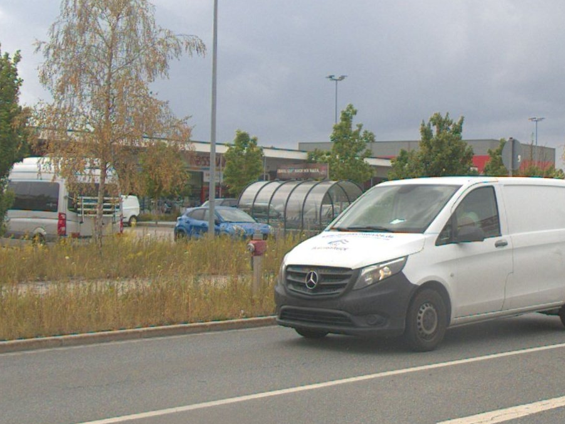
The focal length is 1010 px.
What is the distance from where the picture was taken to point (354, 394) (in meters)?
8.07

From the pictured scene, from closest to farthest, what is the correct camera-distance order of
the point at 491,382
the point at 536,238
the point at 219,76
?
the point at 491,382 → the point at 536,238 → the point at 219,76

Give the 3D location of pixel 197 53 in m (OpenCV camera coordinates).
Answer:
(-1.76, -3.14, 21.13)

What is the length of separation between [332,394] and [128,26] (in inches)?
551

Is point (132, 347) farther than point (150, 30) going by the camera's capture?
No

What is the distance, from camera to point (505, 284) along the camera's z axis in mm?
11702

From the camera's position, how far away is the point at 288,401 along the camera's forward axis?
310 inches

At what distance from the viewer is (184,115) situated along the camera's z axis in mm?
21321

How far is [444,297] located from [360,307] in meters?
0.93

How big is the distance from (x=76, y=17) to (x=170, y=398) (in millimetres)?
13462

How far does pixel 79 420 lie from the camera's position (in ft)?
23.0

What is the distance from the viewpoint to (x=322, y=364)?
9.79 m

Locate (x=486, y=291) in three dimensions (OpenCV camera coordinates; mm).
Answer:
(2331, 875, 11486)

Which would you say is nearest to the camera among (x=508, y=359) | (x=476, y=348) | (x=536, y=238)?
(x=508, y=359)

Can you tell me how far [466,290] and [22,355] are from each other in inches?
187

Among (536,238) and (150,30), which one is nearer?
(536,238)

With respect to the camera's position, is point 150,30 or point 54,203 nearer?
point 150,30

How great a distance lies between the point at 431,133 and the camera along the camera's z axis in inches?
1414

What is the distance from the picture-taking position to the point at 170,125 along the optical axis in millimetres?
20667

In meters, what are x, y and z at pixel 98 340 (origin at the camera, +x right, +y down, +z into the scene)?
(-2.01, 1.34, 11.34)

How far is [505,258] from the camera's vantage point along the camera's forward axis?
11.7 m

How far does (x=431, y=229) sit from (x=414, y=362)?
1864 millimetres

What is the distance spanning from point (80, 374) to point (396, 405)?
3.08m
